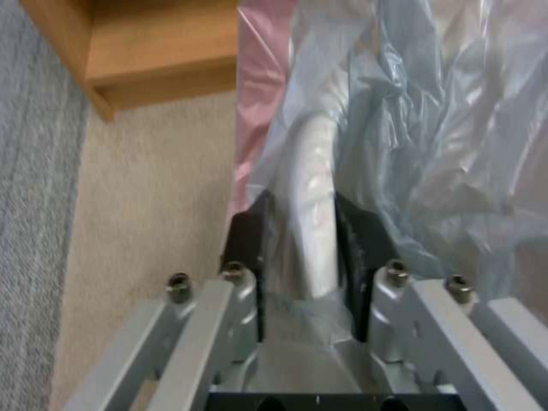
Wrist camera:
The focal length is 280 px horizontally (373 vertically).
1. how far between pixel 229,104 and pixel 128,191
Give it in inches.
7.1 in
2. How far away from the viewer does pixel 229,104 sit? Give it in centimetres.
44.2 cm
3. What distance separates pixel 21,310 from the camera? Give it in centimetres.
35.4 cm
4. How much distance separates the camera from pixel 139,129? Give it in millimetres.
433 mm
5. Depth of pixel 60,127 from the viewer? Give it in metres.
0.442 m
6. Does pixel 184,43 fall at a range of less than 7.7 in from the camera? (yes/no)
no
